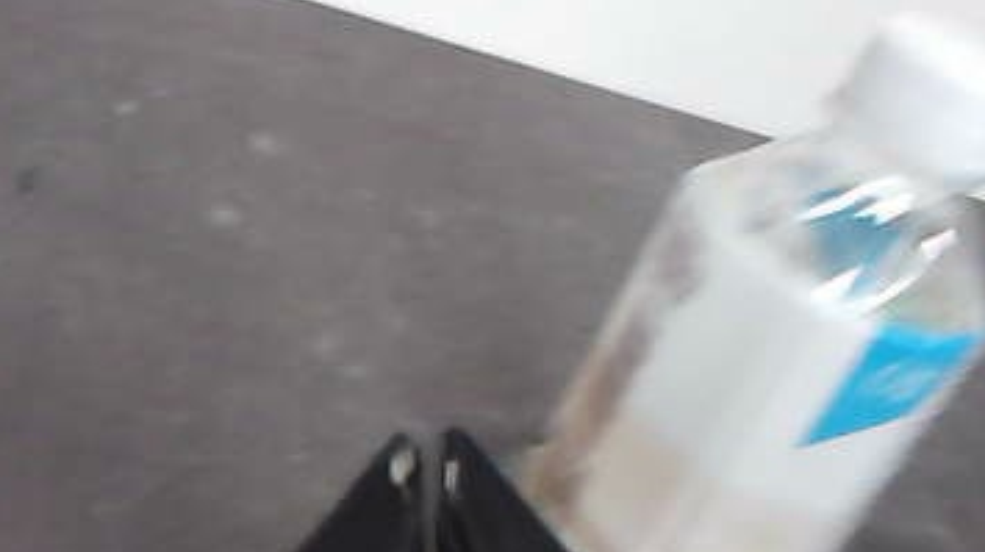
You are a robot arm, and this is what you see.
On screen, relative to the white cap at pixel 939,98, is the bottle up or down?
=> down
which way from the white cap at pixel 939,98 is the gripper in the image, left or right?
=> left
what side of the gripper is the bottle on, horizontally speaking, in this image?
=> right
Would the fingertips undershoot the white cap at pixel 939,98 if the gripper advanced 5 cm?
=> Yep.
